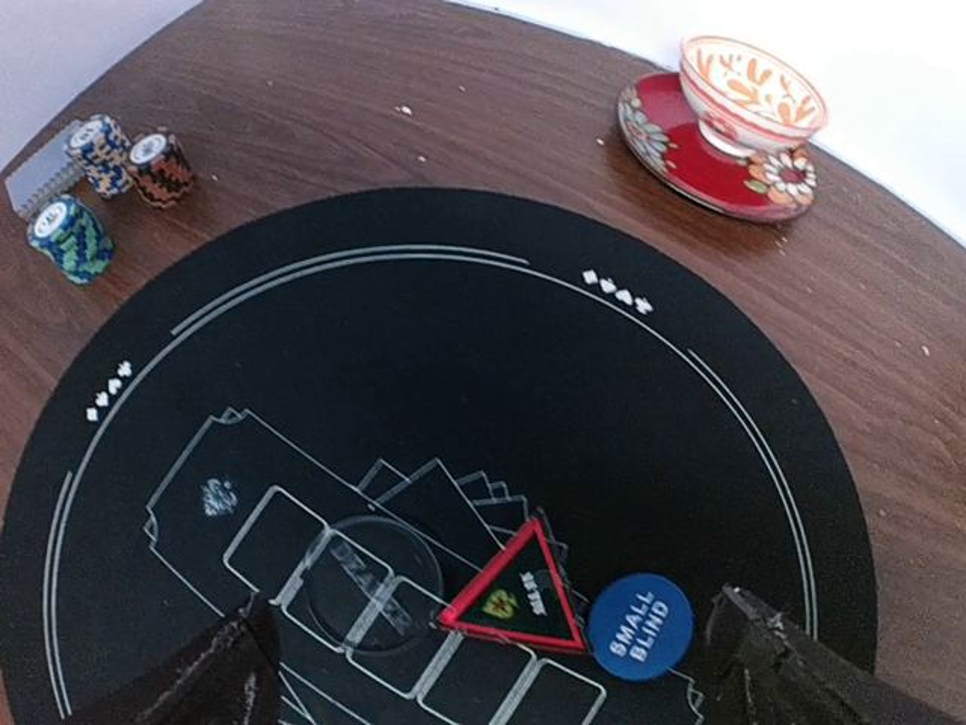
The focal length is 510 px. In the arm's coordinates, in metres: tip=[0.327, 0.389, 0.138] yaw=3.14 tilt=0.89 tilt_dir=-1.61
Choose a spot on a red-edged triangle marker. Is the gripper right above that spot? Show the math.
Red-edged triangle marker: pixel (518, 603)
Where the gripper would land: (487, 618)
Offset right in the image ≈ 0.013 m
Offset up in the image ≈ 0.006 m
Image right, in the arm's axes = (cos(yaw), sin(yaw)) = (cos(3.14), sin(3.14)) = (-1.000, 0.002)
Image up, in the arm's axes = (-sin(yaw), cos(yaw)) = (-0.002, -1.000)
Move = offset right × image right + offset up × image up = 0.013 × (-1.000, 0.002) + 0.006 × (-0.002, -1.000) = (-0.013, -0.006) m
New position = tip + move = (0.327, 0.389) + (-0.013, -0.006) = (0.314, 0.383) m
Distance to move = √((-0.013)² + (-0.006)²) = 0.014 m
Lined up (within 0.02 m)? 0.014 < 0.02, so yes
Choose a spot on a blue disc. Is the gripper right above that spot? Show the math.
Blue disc: pixel (642, 618)
Where the gripper would land: (487, 618)
Offset right in the image ≈ 0.067 m
Offset up in the image ≈ -0.004 m
Image right, in the arm's axes = (cos(yaw), sin(yaw)) = (cos(3.14), sin(3.14)) = (-1.000, 0.002)
Image up, in the arm's axes = (-sin(yaw), cos(yaw)) = (-0.002, -1.000)
Move = offset right × image right + offset up × image up = 0.067 × (-1.000, 0.002) + (-0.004) × (-0.002, -1.000) = (-0.067, 0.004) m
New position = tip + move = (0.327, 0.389) + (-0.067, 0.004) = (0.260, 0.393) m
Distance to move = √((-0.067)² + 0.004²) = 0.067 m
Lined up (within 0.02 m)? 0.067 ≥ 0.02, so no
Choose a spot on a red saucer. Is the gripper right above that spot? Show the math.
Red saucer: pixel (762, 188)
Where the gripper would land: (487, 618)
Offset right in the image ≈ 0.197 m
Offset up in the image ≈ 0.253 m
Image right, in the arm's axes = (cos(yaw), sin(yaw)) = (cos(3.14), sin(3.14)) = (-1.000, 0.002)
Image up, in the arm's axes = (-sin(yaw), cos(yaw)) = (-0.002, -1.000)
Move = offset right × image right + offset up × image up = 0.197 × (-1.000, 0.002) + 0.253 × (-0.002, -1.000) = (-0.198, -0.253) m
New position = tip + move = (0.327, 0.389) + (-0.198, -0.253) = (0.129, 0.136) m
Distance to move = √((-0.198)² + (-0.253)²) = 0.321 m
Lined up (within 0.02 m)? 0.321 ≥ 0.02, so no
